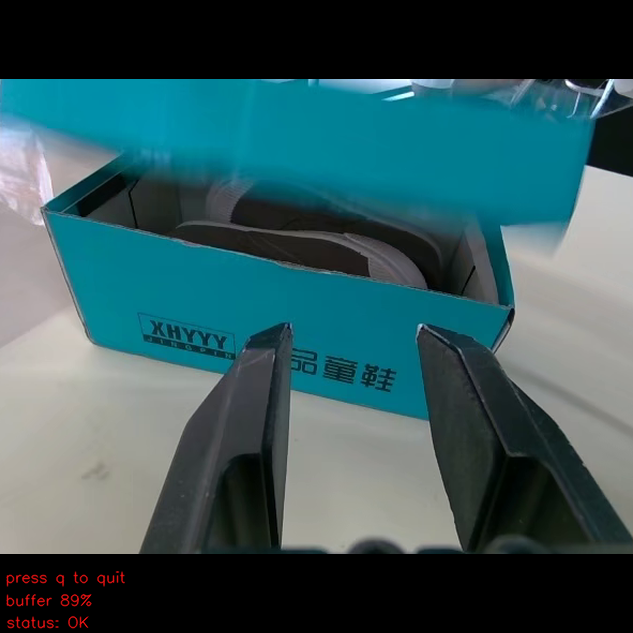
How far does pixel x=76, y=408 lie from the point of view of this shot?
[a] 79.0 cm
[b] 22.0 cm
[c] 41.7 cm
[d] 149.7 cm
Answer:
[b] 22.0 cm
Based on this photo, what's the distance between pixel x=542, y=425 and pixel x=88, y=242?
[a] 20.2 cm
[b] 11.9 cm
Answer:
[a] 20.2 cm
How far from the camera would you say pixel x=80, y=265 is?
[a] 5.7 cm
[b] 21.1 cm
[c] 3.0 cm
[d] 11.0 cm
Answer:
[b] 21.1 cm
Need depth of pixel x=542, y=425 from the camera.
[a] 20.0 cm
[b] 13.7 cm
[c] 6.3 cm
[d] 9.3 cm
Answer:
[c] 6.3 cm
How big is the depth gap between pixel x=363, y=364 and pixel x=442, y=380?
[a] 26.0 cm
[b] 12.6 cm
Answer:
[b] 12.6 cm
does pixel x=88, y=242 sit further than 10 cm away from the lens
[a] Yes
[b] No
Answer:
[a] Yes
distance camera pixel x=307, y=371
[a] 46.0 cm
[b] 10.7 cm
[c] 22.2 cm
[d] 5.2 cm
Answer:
[c] 22.2 cm
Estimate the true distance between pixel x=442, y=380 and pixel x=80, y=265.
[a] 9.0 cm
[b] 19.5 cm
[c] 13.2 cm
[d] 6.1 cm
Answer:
[b] 19.5 cm
